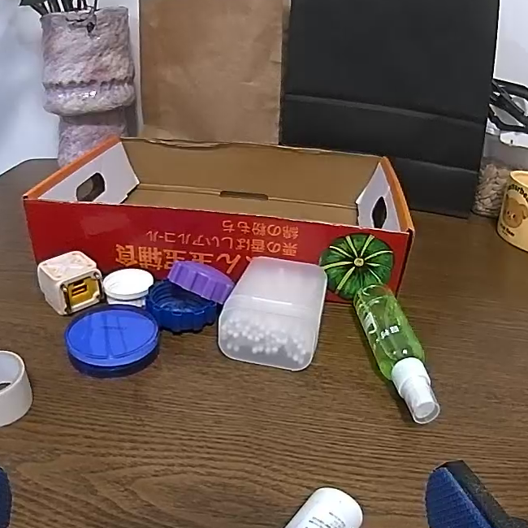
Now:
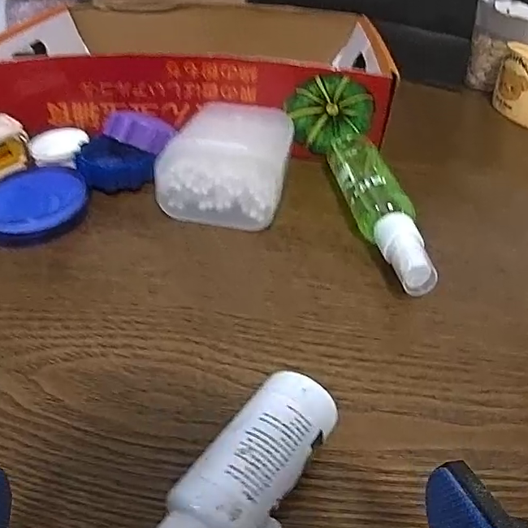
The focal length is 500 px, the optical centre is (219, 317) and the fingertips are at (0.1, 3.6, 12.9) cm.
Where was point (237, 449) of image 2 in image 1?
out of view
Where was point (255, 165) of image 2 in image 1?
[298, 320]
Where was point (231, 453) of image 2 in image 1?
out of view
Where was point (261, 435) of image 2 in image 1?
out of view
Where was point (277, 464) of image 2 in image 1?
out of view
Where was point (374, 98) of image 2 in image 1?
[394, 252]
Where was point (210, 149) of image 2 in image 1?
[262, 306]
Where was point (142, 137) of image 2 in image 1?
[203, 287]
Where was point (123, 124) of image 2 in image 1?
[188, 275]
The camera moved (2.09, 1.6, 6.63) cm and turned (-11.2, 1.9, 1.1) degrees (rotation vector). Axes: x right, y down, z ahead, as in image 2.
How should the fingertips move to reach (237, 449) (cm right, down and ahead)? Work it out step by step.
Match in image 1: out of view, so can't triangulate
Depth ≈ 14.1 cm
Right of the camera = (x − centre x) × depth ÷ focal length = (237 − 219) × 14.1 ÷ 500 = 0.5 cm
Down from the camera = (y − centre y) × depth ÷ focal length = (449 − 317) × 14.1 ÷ 500 = 3.7 cm
From the fingertips = (right, down, depth) − fingertips = (0.5, 3.7, 14.1) − (0.1, 3.6, 12.9) = (0.4, 0.1, 1.2) cm
Would closing now pinch that exact spot? maybe
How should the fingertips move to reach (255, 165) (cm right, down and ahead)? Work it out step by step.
Match in image 1: (298, 320)
Lens distortion: too large to triangulate
Depth ≈ 24.3 cm
Right of the camera ≈ 1.8 cm
Down from the camera ≈ -7.7 cm
From the fingertips = (right, down, depth) − fingertips = (1.8, -7.7, 24.3) − (0.1, 3.6, 12.9) = (1.7, -11.3, 11.4) cm
Would closing now pinch that exact spot? no
